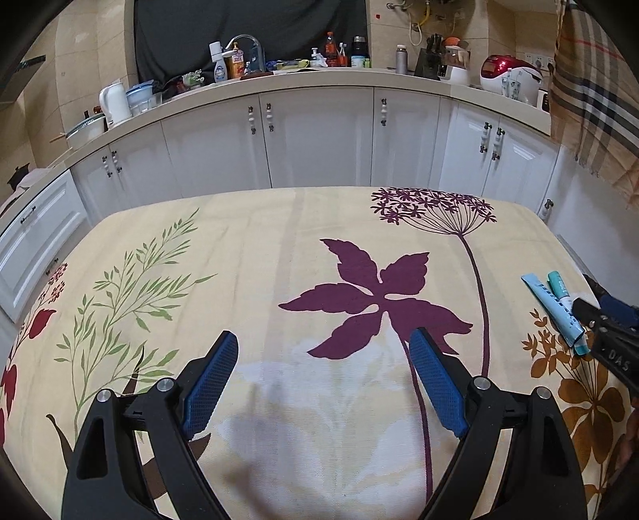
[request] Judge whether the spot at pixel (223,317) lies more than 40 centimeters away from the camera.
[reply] No
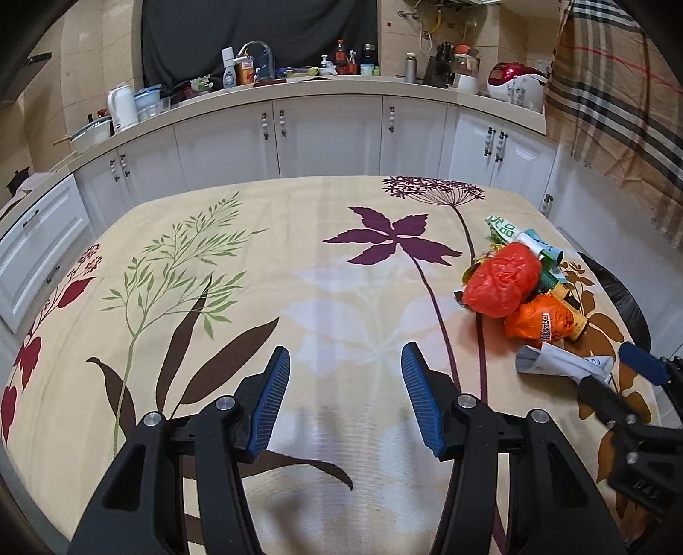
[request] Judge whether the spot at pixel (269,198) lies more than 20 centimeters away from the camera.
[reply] Yes
